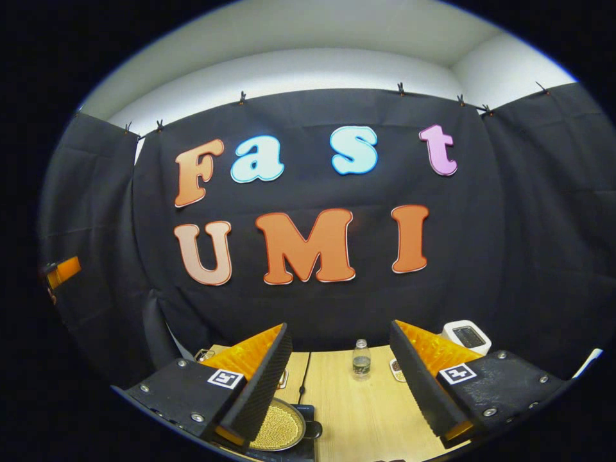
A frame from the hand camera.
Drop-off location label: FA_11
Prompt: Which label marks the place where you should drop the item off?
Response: The drop-off location is labelled FA_11.

Prompt: hey which is further back, pixel (436, 351) or pixel (364, 280)
Response: pixel (364, 280)

Prompt: What's the z-distance of the small bottle @ (361, 357) from the camera (mm)? Digits only.
Response: 495

Prompt: Find the real distance, not the image one, between the small bottle @ (361, 357) and pixel (335, 195). I need it in mm. Digits only.
Response: 625

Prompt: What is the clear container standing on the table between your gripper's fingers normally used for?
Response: It is a bottle, normally used for holding liquid such as drinking water.

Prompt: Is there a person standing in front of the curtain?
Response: No, nobody is there.

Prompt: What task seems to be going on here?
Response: The gripper is held open over a table with a few objects on it, perhaps about to pick one up, though the exact task isn't clear.

Prompt: Has pixel (396, 252) got more than 960 mm of space between it and the camera? Yes or no?
Response: No

